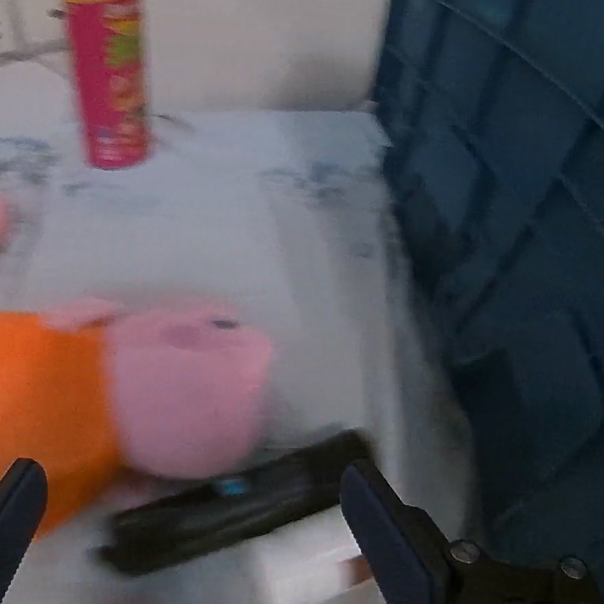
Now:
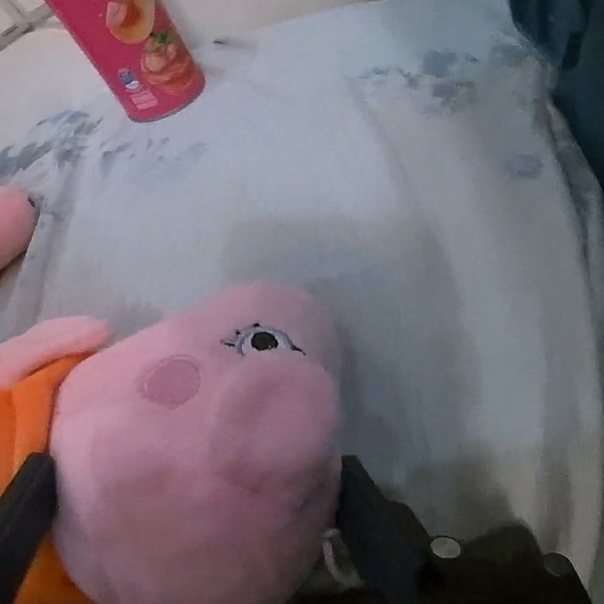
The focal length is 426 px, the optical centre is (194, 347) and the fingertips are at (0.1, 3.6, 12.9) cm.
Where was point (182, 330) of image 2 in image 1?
[175, 313]
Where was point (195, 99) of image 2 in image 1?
[147, 161]
